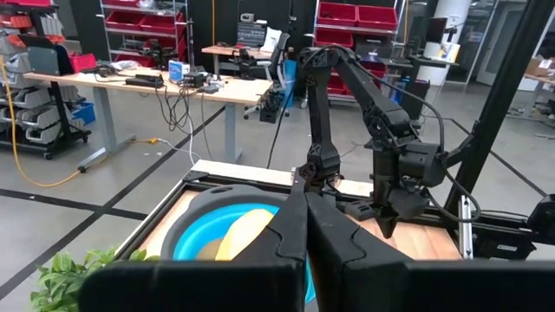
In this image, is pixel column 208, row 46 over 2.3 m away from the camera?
yes
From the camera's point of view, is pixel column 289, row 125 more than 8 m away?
no
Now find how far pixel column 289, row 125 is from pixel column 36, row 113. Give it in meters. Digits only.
2.69
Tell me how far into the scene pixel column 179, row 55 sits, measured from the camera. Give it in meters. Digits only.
4.78
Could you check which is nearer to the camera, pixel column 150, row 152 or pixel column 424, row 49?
pixel column 150, row 152
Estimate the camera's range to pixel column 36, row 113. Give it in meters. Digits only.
2.46
